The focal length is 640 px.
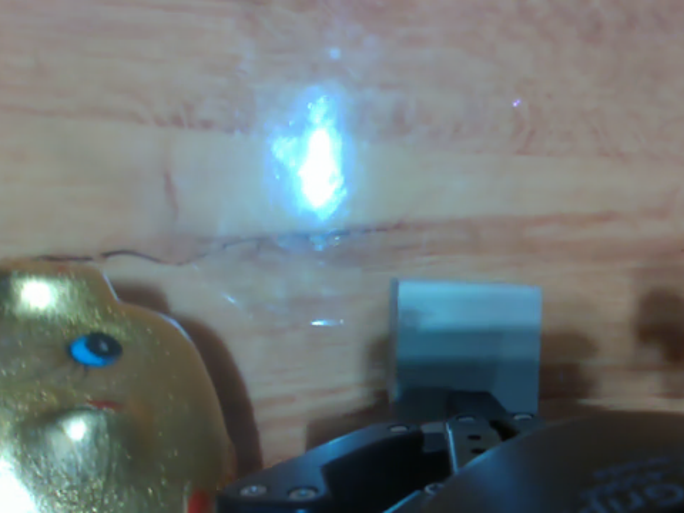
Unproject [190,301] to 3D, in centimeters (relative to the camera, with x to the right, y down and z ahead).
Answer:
(-6.3, 1.9, 27.1)

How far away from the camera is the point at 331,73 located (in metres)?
0.269

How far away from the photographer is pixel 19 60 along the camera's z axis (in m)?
0.271

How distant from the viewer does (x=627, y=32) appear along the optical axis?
0.268 m

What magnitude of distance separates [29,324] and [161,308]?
0.275ft

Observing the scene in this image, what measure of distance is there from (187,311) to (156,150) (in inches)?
2.68

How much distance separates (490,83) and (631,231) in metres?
0.086

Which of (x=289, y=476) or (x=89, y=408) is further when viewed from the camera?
(x=89, y=408)

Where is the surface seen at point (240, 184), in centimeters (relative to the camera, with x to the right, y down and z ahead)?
(-4.2, -3.0, 27.0)

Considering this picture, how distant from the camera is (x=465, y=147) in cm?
26.9

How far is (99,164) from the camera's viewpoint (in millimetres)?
271

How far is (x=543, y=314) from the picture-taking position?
0.271 meters

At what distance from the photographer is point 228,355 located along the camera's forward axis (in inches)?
10.65

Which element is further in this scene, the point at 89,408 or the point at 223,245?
the point at 223,245

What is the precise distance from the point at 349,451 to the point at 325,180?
16.1 cm

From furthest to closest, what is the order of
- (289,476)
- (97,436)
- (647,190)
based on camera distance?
1. (647,190)
2. (97,436)
3. (289,476)

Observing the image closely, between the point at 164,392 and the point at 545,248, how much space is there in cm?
16.4

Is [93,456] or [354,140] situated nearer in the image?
[93,456]

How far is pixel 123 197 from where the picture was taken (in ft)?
0.888

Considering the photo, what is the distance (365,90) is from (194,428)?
151 mm

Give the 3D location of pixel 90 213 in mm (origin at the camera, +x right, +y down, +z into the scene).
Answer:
(-104, -18, 271)

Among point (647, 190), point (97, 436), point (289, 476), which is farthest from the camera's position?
point (647, 190)

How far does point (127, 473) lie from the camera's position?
0.556 feet
